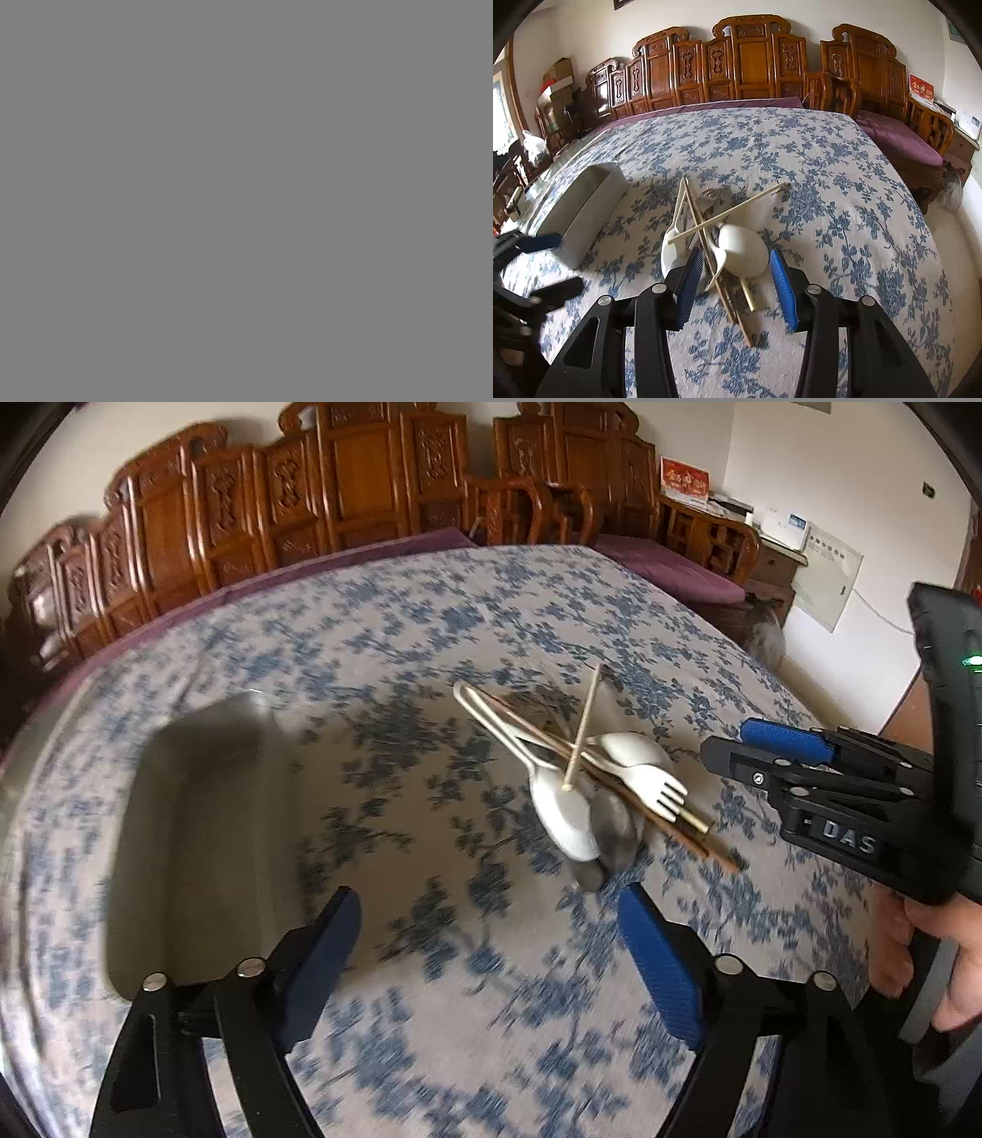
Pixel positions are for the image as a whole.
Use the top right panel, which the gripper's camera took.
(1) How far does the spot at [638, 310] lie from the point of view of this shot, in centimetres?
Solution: 6.1 centimetres
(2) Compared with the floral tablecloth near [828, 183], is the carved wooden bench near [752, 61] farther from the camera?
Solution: Yes
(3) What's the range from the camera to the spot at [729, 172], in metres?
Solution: 0.320 metres
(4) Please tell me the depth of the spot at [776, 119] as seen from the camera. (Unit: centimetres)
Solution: 48.4 centimetres
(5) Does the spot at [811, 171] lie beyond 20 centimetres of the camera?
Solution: Yes
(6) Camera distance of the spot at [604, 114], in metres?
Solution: 1.319 metres
